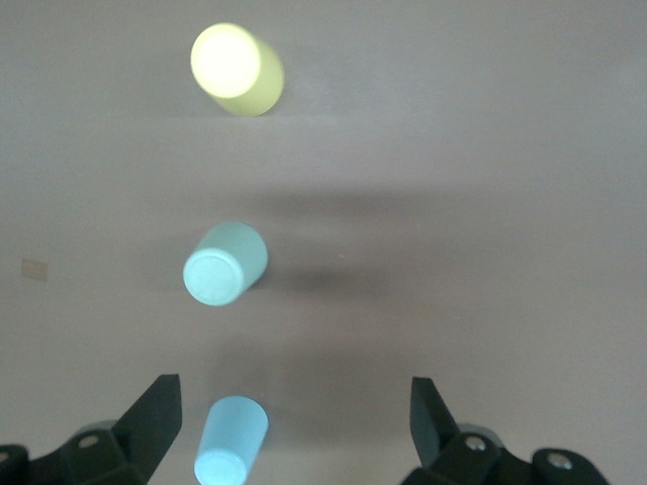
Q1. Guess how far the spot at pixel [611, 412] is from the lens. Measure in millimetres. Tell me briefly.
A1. Around 486 millimeters.

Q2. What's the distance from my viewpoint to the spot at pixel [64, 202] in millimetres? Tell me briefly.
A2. 431 millimeters from the camera.

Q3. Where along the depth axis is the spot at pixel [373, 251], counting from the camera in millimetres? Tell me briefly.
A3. Maybe 440 millimeters.

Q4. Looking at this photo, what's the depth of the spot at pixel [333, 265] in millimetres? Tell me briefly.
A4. Close to 445 millimeters.

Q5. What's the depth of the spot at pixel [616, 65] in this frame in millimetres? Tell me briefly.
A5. Close to 390 millimeters.

